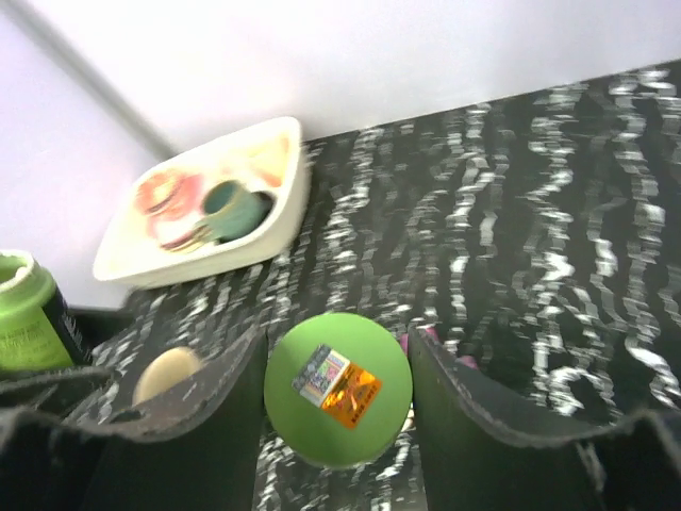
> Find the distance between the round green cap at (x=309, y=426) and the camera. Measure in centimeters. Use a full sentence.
The picture puts the round green cap at (x=309, y=426) at a depth of 12.8 cm.
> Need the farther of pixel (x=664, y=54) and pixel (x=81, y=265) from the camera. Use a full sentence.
Seen from the camera, of pixel (x=664, y=54) and pixel (x=81, y=265) the further one is pixel (x=81, y=265).
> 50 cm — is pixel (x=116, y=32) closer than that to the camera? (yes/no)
no
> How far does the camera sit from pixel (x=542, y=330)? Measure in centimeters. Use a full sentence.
The scene depth at pixel (x=542, y=330) is 48.3 cm.
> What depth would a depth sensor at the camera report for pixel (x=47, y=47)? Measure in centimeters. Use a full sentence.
Relative to the camera, pixel (x=47, y=47) sits at a depth of 80.3 cm.
